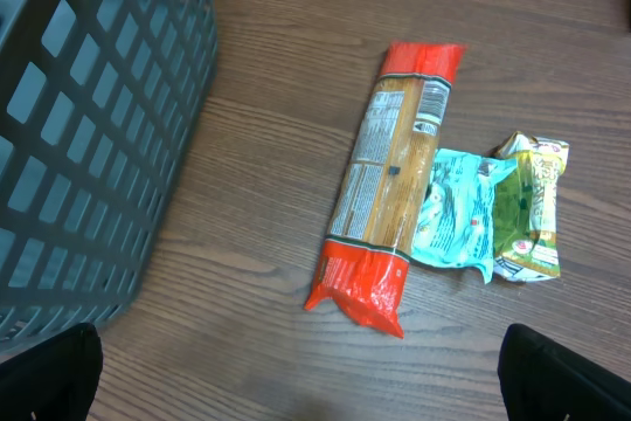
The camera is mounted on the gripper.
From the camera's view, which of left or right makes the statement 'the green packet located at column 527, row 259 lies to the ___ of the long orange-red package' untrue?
left
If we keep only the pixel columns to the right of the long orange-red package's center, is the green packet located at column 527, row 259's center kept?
yes
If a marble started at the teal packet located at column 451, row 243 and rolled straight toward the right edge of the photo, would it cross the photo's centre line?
no
